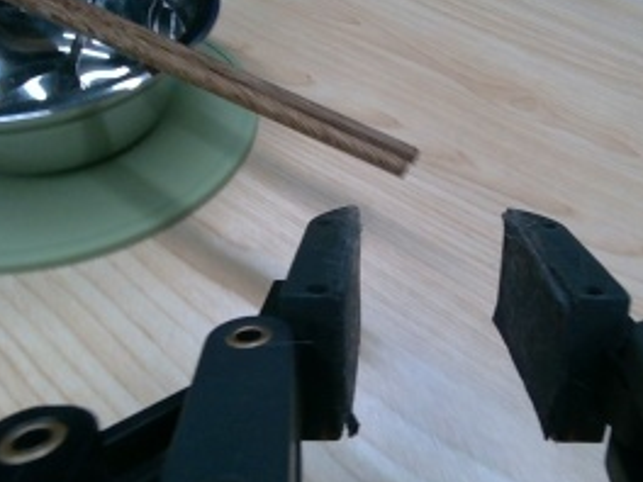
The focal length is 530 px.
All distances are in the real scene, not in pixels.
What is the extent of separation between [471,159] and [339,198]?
6.3 cm

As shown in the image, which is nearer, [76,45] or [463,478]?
[463,478]

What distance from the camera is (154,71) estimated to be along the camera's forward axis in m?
0.177

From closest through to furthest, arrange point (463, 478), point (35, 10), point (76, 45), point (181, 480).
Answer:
point (181, 480) < point (463, 478) < point (35, 10) < point (76, 45)

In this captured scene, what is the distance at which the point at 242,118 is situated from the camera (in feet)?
0.759

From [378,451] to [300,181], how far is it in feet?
0.359

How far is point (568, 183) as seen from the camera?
21.7 cm

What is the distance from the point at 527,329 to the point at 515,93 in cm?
20.2

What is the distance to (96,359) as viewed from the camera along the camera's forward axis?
16.6 cm

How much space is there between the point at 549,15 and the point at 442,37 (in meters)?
0.081

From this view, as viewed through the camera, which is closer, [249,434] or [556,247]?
[249,434]

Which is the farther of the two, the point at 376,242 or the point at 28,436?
the point at 376,242

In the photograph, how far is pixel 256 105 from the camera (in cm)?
15.6

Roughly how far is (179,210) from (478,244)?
0.364 ft

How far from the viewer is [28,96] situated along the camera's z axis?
218 millimetres

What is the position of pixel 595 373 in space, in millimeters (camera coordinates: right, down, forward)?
(40, 20, 73)

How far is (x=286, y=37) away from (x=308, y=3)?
3.9cm

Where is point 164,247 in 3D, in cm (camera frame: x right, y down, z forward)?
(-5.4, 0.2, 19.3)

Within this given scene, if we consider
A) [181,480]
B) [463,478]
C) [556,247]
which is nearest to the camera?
[181,480]

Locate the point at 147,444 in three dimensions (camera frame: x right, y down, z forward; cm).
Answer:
(-2.1, 2.4, 6.7)

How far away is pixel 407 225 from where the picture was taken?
0.201 m

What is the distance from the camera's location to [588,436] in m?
0.078

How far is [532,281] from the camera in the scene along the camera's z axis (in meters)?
0.084
